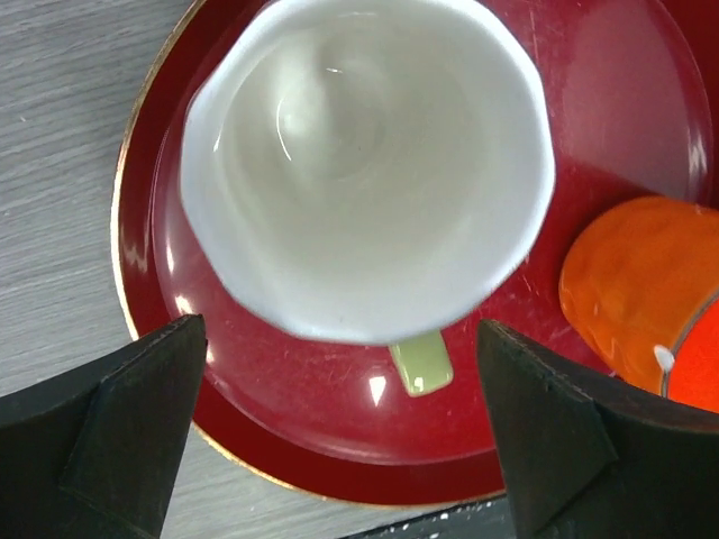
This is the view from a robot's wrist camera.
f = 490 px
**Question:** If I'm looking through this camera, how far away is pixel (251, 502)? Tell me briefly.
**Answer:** In camera coordinates, pixel (251, 502) has a depth of 29.7 cm.

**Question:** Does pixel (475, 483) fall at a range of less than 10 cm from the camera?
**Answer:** No

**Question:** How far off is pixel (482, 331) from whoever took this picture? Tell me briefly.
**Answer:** In camera coordinates, pixel (482, 331) has a depth of 14.4 cm.

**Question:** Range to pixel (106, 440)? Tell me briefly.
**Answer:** The camera sees pixel (106, 440) at a depth of 8.8 cm.

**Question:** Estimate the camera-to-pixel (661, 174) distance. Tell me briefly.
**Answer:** From where the picture was taken, pixel (661, 174) is about 24.5 cm away.

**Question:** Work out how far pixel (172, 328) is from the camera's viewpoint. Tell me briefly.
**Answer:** Pixel (172, 328) has a depth from the camera of 12.8 cm.

